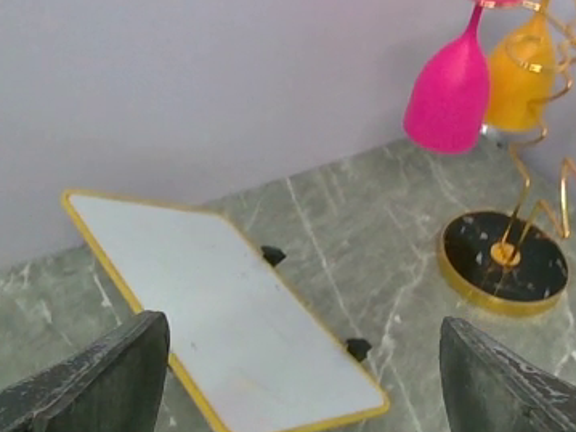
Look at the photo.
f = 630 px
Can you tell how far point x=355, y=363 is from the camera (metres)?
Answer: About 0.590 m
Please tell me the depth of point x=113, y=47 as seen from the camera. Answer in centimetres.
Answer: About 58.7 cm
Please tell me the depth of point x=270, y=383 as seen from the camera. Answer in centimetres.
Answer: About 48.5 cm
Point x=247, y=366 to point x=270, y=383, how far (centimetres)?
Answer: About 2.2 cm
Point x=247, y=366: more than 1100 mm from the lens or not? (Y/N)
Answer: N
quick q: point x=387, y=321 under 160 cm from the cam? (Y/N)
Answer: Y
